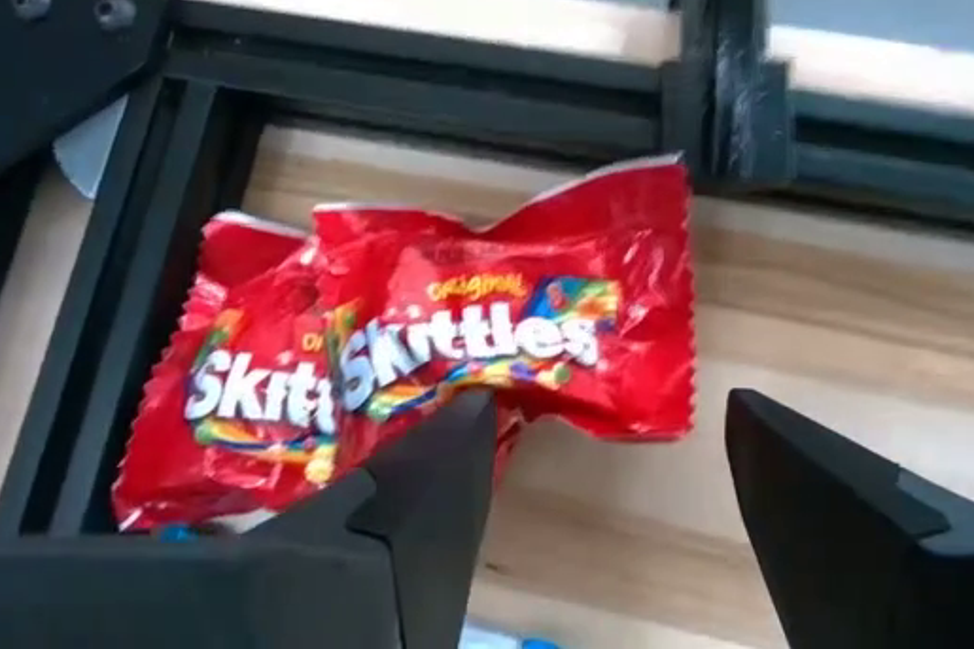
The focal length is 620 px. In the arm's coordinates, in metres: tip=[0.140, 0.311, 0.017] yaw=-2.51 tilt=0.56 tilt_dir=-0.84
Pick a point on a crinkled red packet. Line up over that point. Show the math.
Crinkled red packet: at (530, 307)
Where the gripper would land: (618, 420)
Offset right in the picture: about -0.016 m
Offset up in the picture: about 0.020 m
Picture right, in the arm's axes = (cos(yaw), sin(yaw)) = (cos(-2.51), sin(-2.51)) = (-0.807, -0.590)
Picture up, in the arm's axes = (-sin(yaw), cos(yaw)) = (0.590, -0.807)
Move = offset right * picture right + offset up * picture up = -0.016 * (-0.807, -0.590) + 0.020 * (0.590, -0.807) = (0.025, -0.007) m
Goal = tip + move = (0.140, 0.311) + (0.025, -0.007) = (0.165, 0.304) m
Length of the move = sqrt(0.025^2 + (-0.007)^2) = 0.026 m
Already lined up (within 0.02 m)? 0.026 >= 0.02, so no
